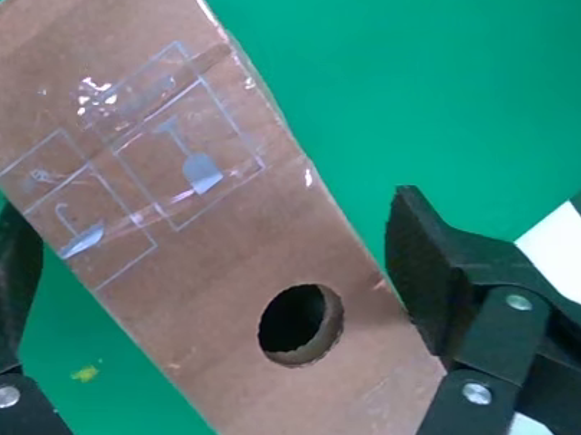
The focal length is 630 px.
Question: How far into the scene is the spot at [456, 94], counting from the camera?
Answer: 43.0 cm.

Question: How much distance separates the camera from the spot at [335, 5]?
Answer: 37.2 cm.

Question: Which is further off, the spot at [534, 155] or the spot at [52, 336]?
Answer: The spot at [534, 155].

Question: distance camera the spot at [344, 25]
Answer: 37.9 cm.

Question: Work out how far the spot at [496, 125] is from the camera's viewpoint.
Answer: 45.3 cm.

